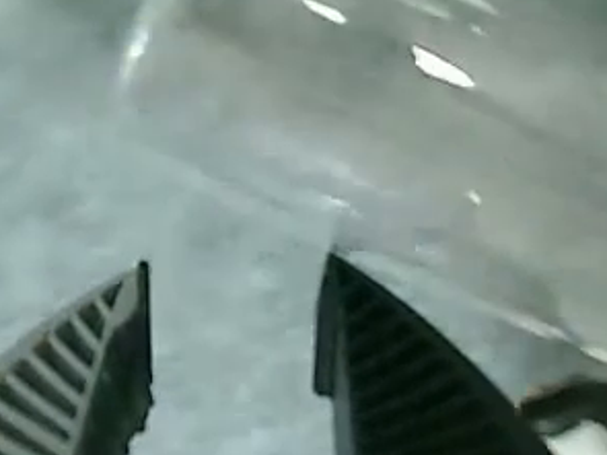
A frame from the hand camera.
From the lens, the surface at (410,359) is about 11 cm away.
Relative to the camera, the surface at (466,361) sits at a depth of 11 cm.
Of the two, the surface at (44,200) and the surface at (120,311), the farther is the surface at (44,200).
